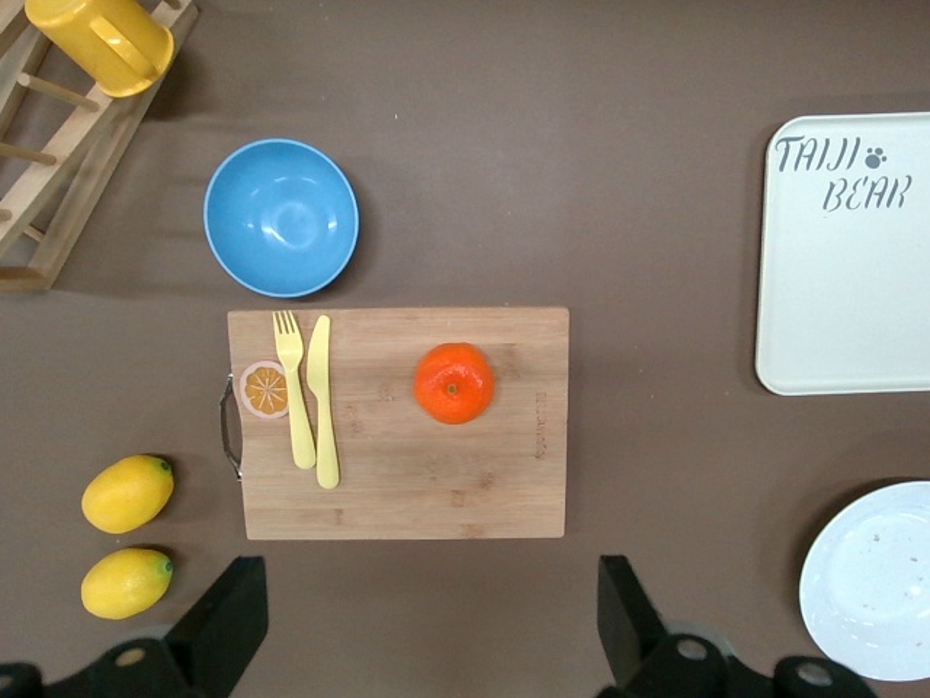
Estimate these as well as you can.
From this photo, how wide is the orange near (x=454, y=384)?
(A) 10.5 cm (B) 7.1 cm (C) 15.6 cm (D) 4.8 cm
-> (B) 7.1 cm
Tell me how far into the scene the white plate near (x=844, y=284) sits, measured from the camera.
(A) 102.4 cm (B) 28.9 cm (C) 54.4 cm
-> (C) 54.4 cm
